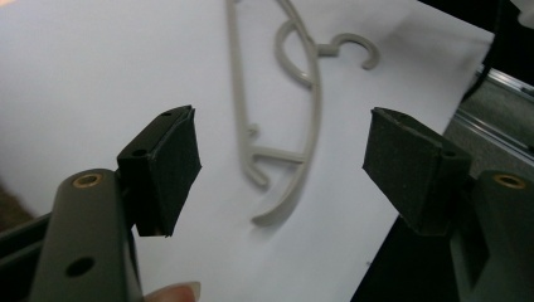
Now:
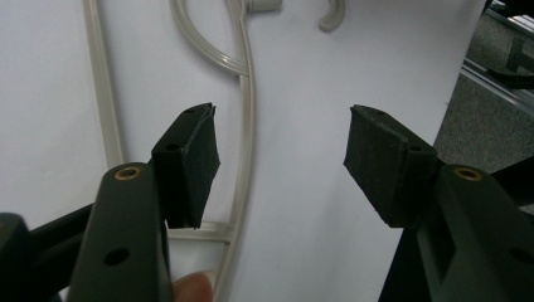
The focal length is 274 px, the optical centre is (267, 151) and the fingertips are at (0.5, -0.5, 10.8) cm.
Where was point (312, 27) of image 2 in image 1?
[357, 65]
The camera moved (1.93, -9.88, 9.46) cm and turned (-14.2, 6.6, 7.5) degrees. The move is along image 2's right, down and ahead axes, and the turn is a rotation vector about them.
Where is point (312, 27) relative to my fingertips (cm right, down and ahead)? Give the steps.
Same point in image 1: (357, 65)
Lens distortion: small
Corrected for the turn = (357, 65) rotated by (14.2, -6.6, -7.5) degrees = (314, -24)
Disparity in y = -24 - 27 = -51 px
Pixels from centre = -24 - 151 = -175 px
Depth = (focal length · move down - pixels from centre · move ahead) / disparity = (274 · (-9.88) - (-175) · 9.46) / (-51) = (-2707.12 - (-1655.5)) / (-51) = -1051.62 / (-51) = 20.6 cm
Right of the camera = (x - centre x) · depth / focal length = (312 - 267) · 20.6 / 274 = 3.4 cm
Down from the camera = (y - centre y) · depth / focal length = (27 - 151) · 20.6 / 274 = -9.3 cm
Offset = (right, down, depth) - fingertips = (3.4, -9.3, 20.6) - (0.5, -0.5, 10.8) = (2.9, -8.8, 9.8) cm
Between the fingers? no
